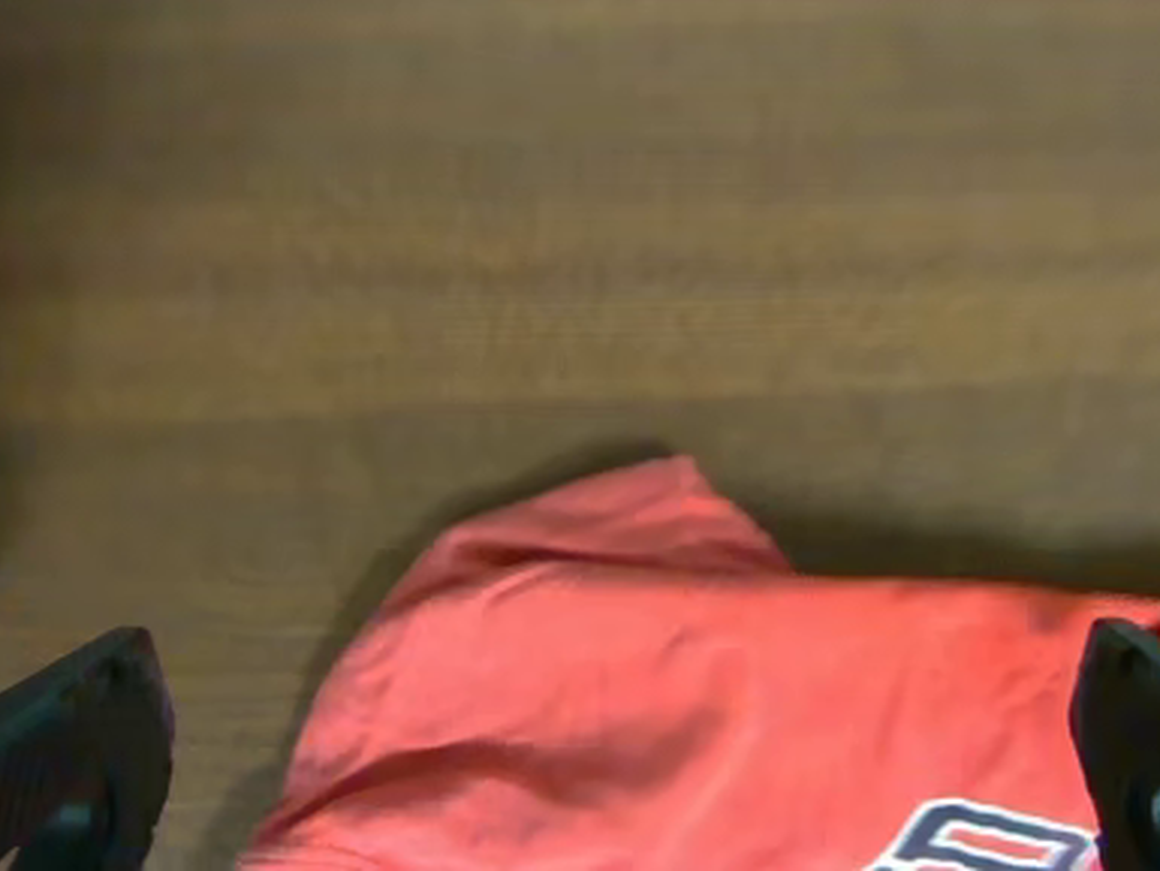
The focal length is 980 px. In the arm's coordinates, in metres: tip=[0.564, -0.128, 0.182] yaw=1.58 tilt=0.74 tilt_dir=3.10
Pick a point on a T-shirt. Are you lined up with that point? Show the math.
T-shirt: at (616, 700)
Going straight down, the gripper lands at: (595, 637)
Error right in the image: about 0.006 m
Error up in the image: about -0.016 m
Image right, in the arm's axes = (cos(yaw), sin(yaw)) = (cos(1.58), sin(1.58)) = (-0.009, 1.000)
Image up, in the arm's axes = (-sin(yaw), cos(yaw)) = (-1.000, -0.009)
Move = error right * image right + error up * image up = 0.006 * (-0.009, 1.000) + (-0.016) * (-1.000, -0.009) = (0.016, 0.006) m
Target = tip + move = (0.564, -0.128) + (0.016, 0.006) = (0.580, -0.122) m
Length of the move = sqrt(0.016^2 + 0.006^2) = 0.017 m
Lined up (within 0.02 m)? 0.017 < 0.02, so yes
